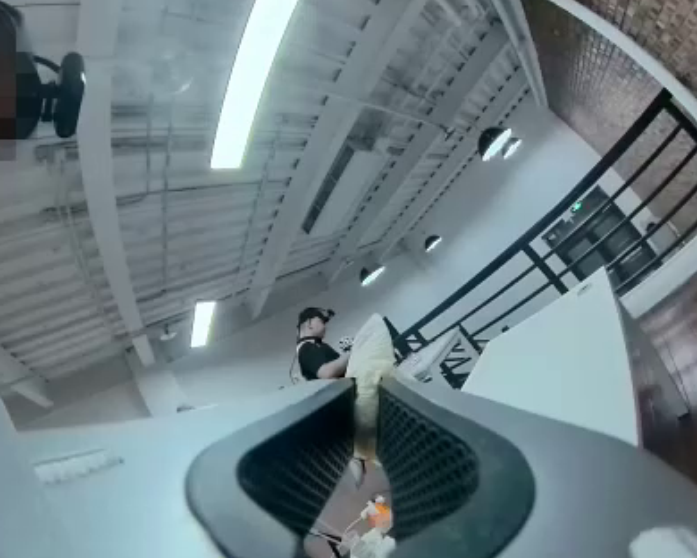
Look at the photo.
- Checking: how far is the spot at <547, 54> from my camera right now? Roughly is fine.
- It's roughly 187 centimeters from the lens.
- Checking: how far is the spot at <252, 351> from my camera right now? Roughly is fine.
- It's roughly 425 centimeters from the lens.
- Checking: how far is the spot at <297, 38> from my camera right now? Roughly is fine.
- It's roughly 139 centimeters from the lens.
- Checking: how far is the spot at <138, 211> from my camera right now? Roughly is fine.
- It's roughly 179 centimeters from the lens.
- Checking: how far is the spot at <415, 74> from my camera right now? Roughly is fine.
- It's roughly 205 centimeters from the lens.
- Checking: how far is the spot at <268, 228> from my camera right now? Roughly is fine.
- It's roughly 311 centimeters from the lens.
